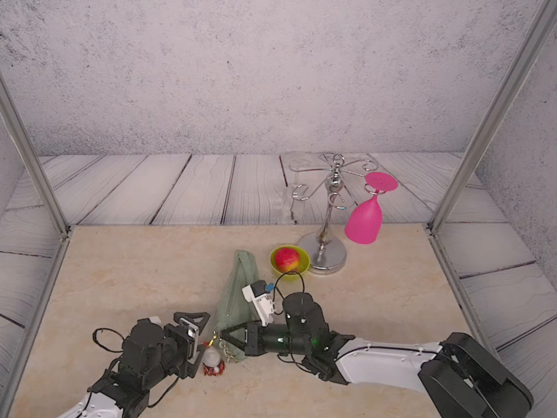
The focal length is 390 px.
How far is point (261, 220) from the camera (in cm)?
125.9
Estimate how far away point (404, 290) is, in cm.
108.0
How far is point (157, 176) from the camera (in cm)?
113.0
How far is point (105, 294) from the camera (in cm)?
108.4
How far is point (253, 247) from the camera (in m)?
1.19
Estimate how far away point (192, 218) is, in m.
1.25
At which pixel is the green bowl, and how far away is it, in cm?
(289, 263), 106.8 cm
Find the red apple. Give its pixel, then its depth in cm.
(288, 260), 106.5 cm
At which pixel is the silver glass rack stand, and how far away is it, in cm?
(324, 253), 114.8 cm
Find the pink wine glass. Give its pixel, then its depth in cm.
(363, 225), 99.2 cm
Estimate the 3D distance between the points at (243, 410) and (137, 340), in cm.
35.4
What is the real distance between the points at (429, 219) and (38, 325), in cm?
119.3
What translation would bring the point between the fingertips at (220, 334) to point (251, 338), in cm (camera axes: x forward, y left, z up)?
-5.1, -6.3, 0.3
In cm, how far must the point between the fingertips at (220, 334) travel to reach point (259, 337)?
10.5
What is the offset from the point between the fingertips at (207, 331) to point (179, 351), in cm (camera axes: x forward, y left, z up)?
-9.8, 4.7, -1.9
